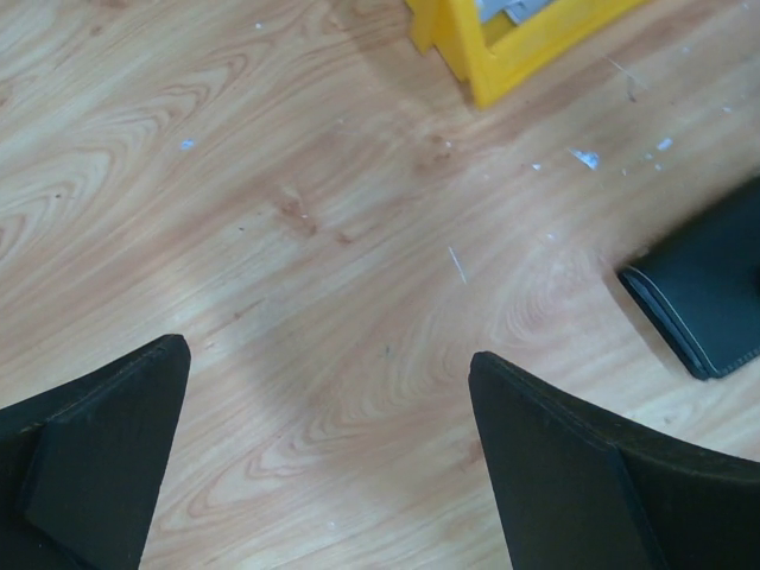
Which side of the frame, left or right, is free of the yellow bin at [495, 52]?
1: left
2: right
1: left
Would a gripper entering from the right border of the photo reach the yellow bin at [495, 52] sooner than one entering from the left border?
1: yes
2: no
1: yes
